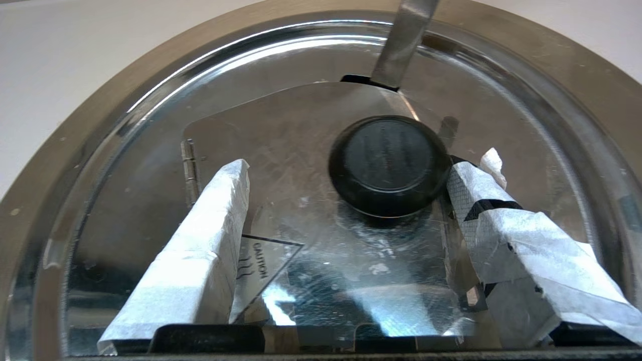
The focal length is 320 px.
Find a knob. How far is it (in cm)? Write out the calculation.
Location: (388, 163)
Edge pixels: (346, 129), (431, 202)
Size in pixels = sqrt((431 - 346)**2 + (202 - 129)**2) = 112 px
Physical size ~ 3.9 cm
Distance = focal length * physical size / size in pixels = 320 * 3.9 / 112 = 11.1 cm
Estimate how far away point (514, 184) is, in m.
0.13
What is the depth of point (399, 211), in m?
0.11
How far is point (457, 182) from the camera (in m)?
0.11
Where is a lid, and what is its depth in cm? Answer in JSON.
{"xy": [301, 125], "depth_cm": 14.6}
